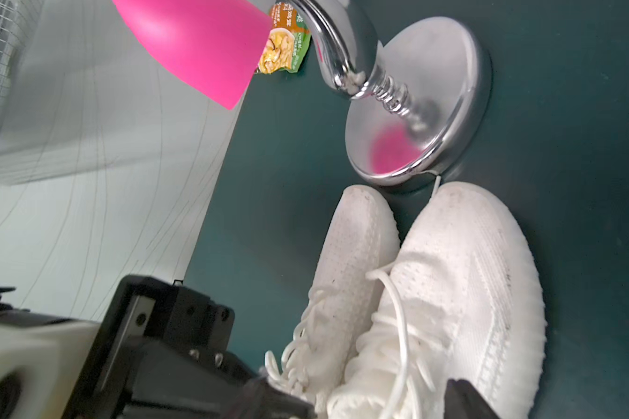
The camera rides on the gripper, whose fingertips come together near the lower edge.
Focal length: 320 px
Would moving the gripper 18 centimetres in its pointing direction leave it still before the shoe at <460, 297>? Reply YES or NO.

NO

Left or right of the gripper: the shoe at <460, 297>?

Right

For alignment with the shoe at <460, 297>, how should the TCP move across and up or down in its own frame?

Right by 6.2 centimetres and down by 2.5 centimetres

